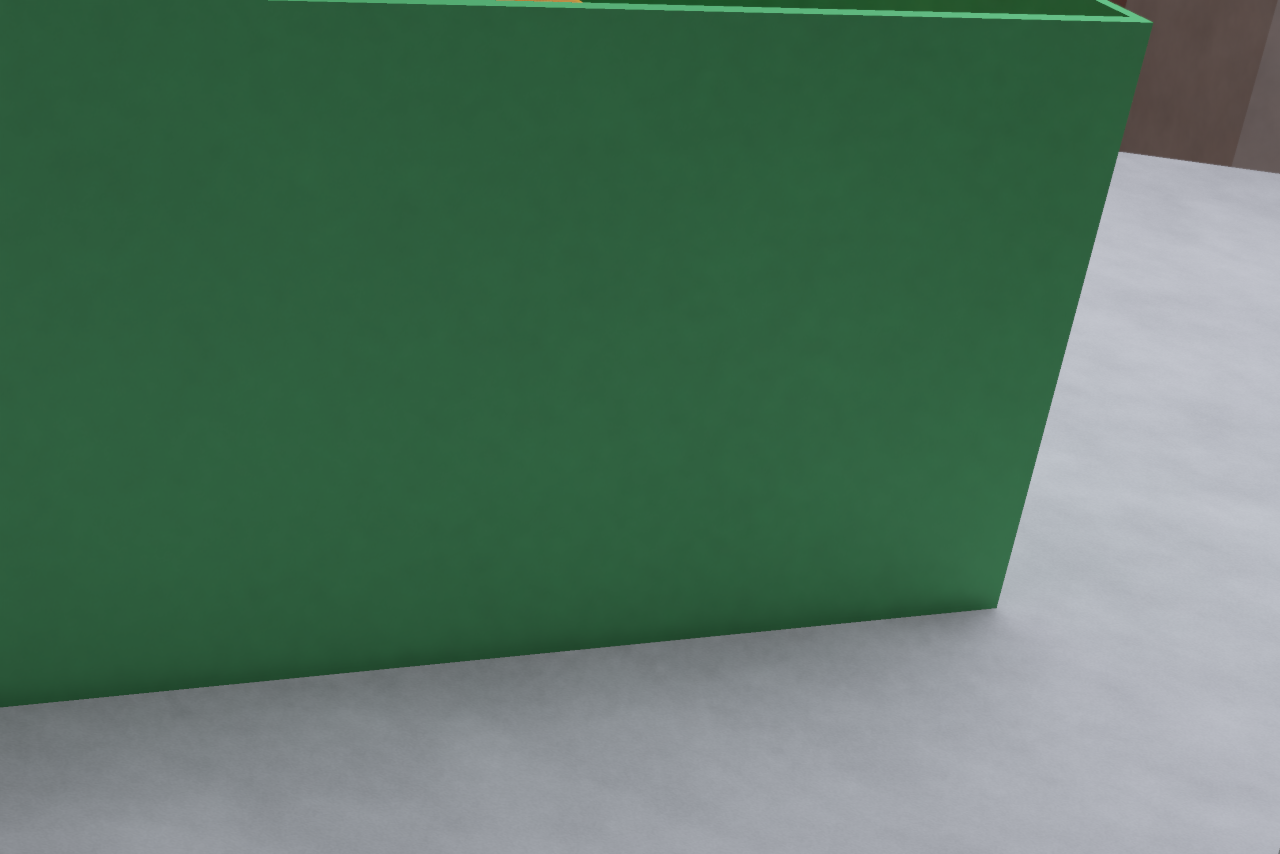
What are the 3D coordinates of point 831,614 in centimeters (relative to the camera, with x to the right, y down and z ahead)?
(5.1, 5.0, 106.0)

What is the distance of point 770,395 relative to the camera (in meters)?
1.014

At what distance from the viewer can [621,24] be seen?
93.5 cm

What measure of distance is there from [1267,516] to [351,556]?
1.228 feet

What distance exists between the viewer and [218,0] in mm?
865

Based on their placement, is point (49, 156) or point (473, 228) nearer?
point (49, 156)

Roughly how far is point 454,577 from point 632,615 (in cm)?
6.1

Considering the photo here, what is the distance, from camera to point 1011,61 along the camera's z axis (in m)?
1.017

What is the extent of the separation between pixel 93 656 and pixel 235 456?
5.7 centimetres

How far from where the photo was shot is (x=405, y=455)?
3.114 ft

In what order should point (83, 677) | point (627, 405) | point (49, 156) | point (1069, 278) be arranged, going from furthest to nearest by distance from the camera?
1. point (1069, 278)
2. point (627, 405)
3. point (83, 677)
4. point (49, 156)

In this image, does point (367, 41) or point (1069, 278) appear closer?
point (367, 41)

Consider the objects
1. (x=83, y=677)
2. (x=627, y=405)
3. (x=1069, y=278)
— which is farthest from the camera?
(x=1069, y=278)

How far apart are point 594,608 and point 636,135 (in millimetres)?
129

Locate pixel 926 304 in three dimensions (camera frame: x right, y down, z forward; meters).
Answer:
(0.074, -0.032, 1.034)

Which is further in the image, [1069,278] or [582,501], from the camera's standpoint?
[1069,278]

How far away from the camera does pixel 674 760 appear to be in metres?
0.960

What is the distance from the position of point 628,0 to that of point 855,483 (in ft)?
0.743

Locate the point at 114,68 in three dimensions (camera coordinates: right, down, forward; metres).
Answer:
(-0.113, -0.077, 0.856)

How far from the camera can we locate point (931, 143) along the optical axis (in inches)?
39.82

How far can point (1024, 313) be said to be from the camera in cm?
105.8

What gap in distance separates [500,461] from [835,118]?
0.120 metres

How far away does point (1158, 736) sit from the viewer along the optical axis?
3.407 feet
